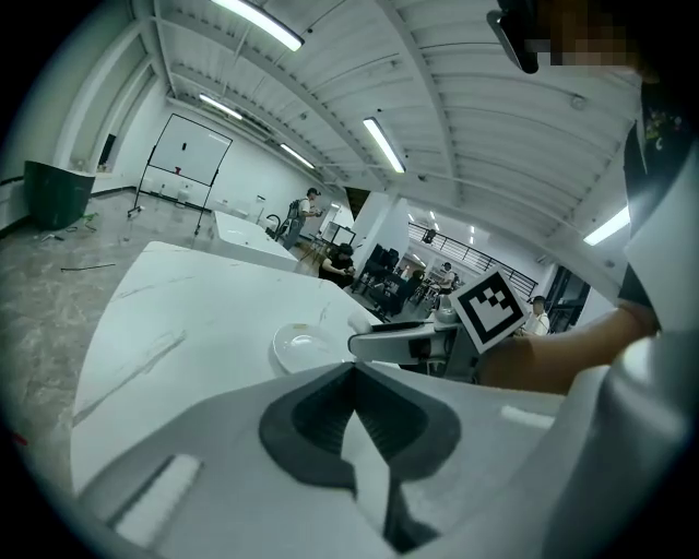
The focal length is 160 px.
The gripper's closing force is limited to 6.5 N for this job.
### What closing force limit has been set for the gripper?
The closing force limit is 6.5 N.

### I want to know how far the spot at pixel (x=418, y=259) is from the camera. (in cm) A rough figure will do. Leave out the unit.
490

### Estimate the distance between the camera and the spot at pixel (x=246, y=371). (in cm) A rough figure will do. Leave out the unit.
18

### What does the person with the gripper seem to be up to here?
They seem to be using hand-held grippers to handle a dish on a table.

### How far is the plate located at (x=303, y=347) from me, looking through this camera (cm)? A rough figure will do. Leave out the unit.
29

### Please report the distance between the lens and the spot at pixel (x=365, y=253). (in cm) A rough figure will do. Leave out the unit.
405

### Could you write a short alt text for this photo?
Fisheye view from a gripper over a white table in a large, bright room with people in the background.

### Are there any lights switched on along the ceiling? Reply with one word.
Yes

